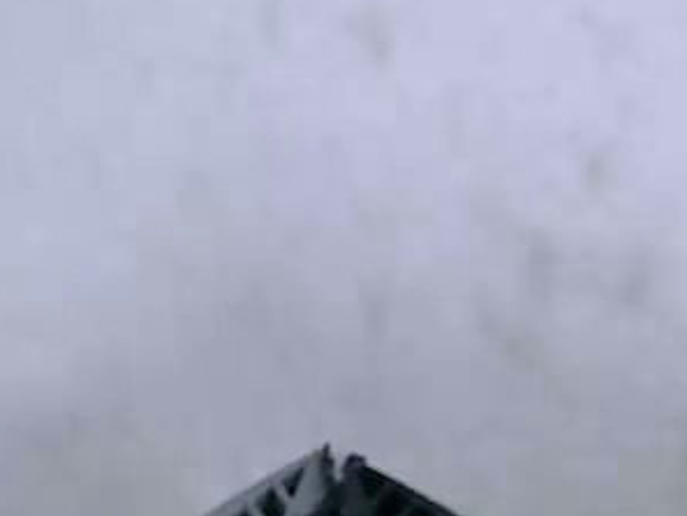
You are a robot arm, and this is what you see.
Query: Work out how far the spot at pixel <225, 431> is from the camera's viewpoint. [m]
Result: 0.149 m, roughly.
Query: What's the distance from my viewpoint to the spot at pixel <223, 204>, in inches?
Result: Somewhere near 6.2 in.
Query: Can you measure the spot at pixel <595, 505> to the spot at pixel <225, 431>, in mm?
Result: I'd say 56 mm.
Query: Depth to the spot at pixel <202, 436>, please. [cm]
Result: Somewhere near 14.8 cm.
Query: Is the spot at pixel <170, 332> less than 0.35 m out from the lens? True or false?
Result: true
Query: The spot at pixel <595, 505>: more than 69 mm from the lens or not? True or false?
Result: true
